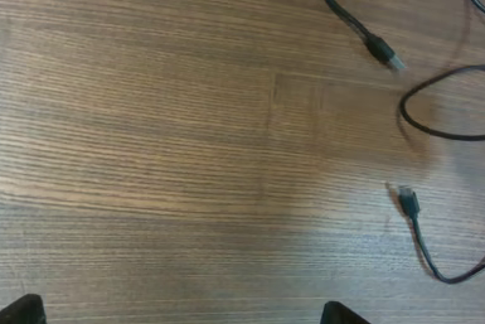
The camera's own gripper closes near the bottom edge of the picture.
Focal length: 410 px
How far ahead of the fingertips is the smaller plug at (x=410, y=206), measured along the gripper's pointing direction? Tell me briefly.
The smaller plug at (x=410, y=206): 7.4 inches.
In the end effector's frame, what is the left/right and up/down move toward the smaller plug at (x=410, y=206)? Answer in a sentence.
The gripper should go 6.4 inches right and 3.1 inches down.
